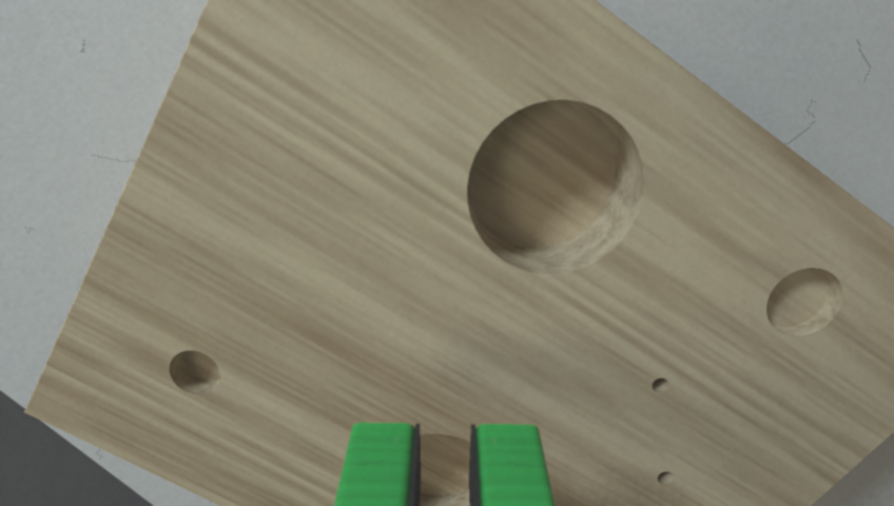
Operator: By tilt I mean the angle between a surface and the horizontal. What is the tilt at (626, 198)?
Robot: 90°
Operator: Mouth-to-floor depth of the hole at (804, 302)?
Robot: 0.5 centimeters
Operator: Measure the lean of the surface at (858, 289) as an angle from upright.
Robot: 90°
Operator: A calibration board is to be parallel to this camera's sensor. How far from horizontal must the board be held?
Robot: 18°
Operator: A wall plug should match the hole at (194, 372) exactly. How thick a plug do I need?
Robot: 1.4 centimeters
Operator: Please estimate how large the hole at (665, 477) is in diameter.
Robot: 0.5 centimeters
